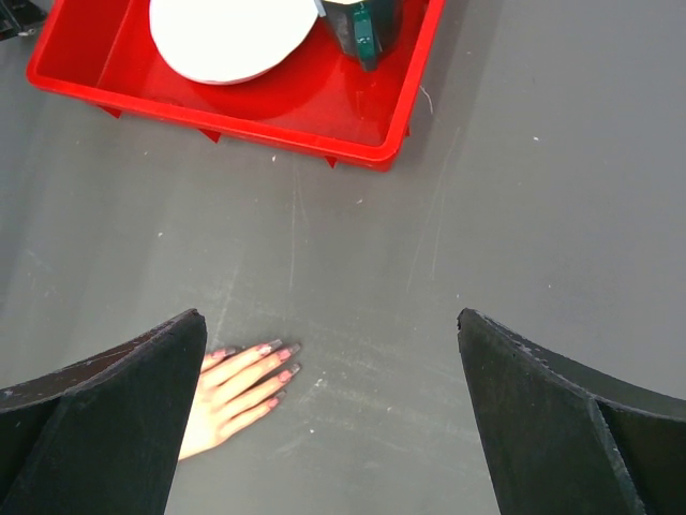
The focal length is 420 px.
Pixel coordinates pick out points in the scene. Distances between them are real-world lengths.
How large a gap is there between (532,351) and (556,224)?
0.34 m

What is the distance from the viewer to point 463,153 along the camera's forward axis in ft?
1.42

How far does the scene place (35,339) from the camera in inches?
19.75

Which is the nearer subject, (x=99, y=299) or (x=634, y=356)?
(x=634, y=356)

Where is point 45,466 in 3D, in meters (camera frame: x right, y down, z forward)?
(-0.048, 0.033, 0.068)

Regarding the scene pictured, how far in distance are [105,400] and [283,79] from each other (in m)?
0.47

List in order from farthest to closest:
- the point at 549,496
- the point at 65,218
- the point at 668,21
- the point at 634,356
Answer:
the point at 65,218 > the point at 668,21 > the point at 634,356 > the point at 549,496

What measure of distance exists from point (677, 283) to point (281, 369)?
38.2 centimetres

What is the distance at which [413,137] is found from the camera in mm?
447

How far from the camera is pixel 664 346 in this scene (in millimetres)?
369

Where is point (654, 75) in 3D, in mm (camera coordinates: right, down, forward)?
(305, -182, 407)

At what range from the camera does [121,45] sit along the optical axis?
0.54 m

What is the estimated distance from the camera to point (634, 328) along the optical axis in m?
0.38

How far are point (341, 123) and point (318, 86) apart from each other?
56 millimetres

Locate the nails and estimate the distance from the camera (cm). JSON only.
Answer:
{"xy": [286, 353], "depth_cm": 42.3}

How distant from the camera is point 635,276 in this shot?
1.255ft

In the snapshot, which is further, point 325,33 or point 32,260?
point 32,260

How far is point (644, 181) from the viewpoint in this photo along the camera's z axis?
394 millimetres
